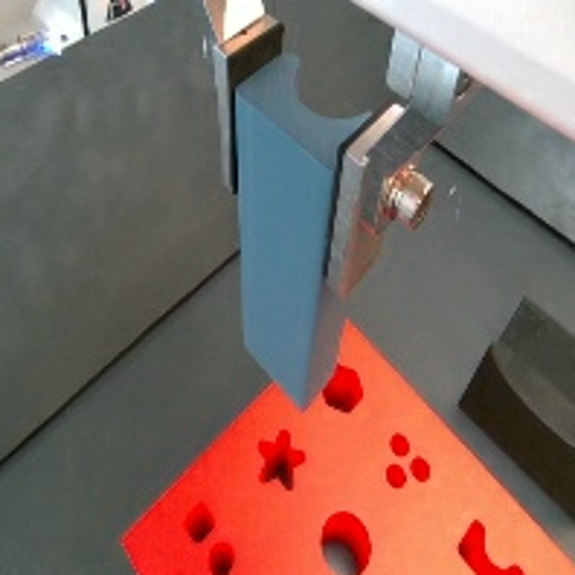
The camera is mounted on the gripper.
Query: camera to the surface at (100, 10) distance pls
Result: About 48.0 cm
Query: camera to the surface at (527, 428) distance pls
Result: About 37.7 cm
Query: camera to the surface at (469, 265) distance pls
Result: About 51.4 cm
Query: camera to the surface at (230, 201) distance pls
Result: About 49.0 cm
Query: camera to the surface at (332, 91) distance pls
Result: About 56.0 cm
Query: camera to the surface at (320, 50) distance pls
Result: About 55.3 cm
